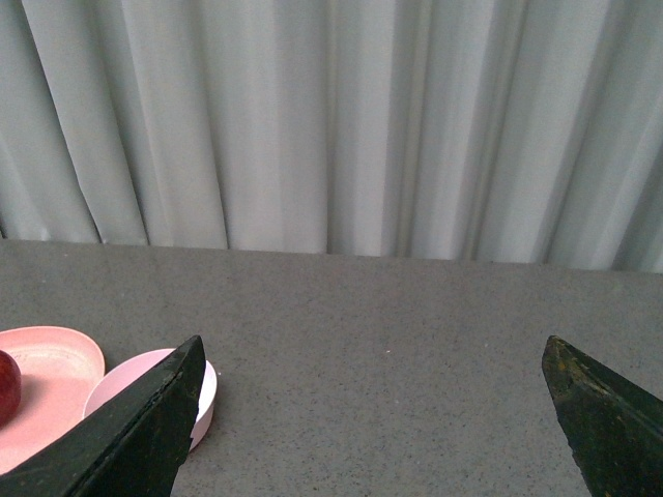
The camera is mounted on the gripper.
[INFO] distant one of the spot at pixel (386, 85), the spot at pixel (633, 431): the spot at pixel (386, 85)
[INFO] the spot at pixel (428, 136) distance from viewpoint: 66 cm
[INFO] the spot at pixel (269, 309) minus the spot at pixel (254, 451) depth: 19 cm
[INFO] which farther the spot at pixel (398, 475) or the spot at pixel (87, 98): the spot at pixel (87, 98)
[INFO] distance from the spot at pixel (87, 98) to the spot at pixel (398, 475): 63 cm
